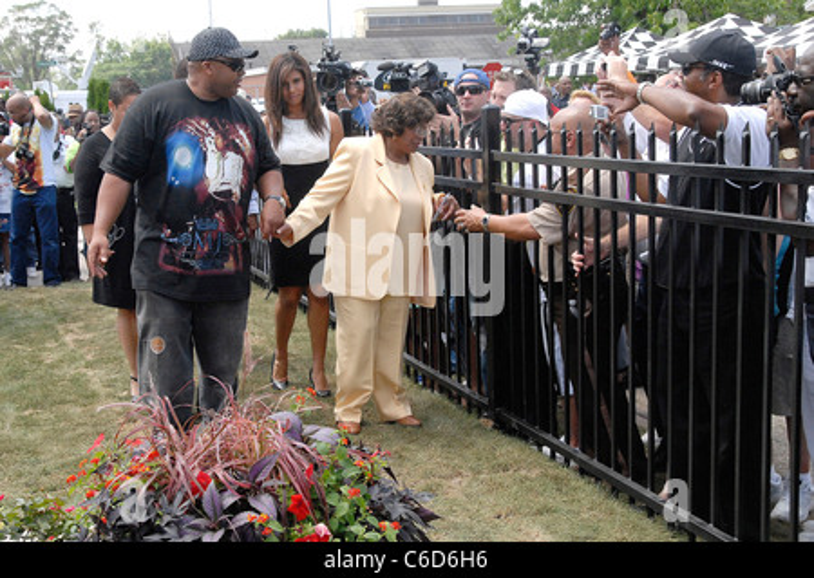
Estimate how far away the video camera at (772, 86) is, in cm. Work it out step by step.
Opposite edges: (771, 54), (796, 121)
Real size ≈ 27.0 cm
Apparent size = sqrt((796 - 771)^2 + (121 - 54)^2) = 72 px
Focal length ≈ 1010 px
Depth = focal length * real size / apparent size = 1010 * 27.0 / 72 = 378.8 cm
